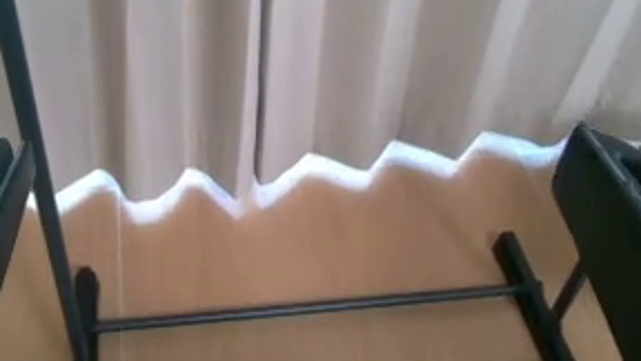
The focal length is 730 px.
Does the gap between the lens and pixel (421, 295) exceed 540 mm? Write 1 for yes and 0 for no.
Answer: 1
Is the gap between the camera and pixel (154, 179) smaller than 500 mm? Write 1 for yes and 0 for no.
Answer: 0
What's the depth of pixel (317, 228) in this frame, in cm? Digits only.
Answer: 139.0
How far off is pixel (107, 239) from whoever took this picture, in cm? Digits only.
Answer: 130.9
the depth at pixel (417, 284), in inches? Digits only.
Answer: 52.0
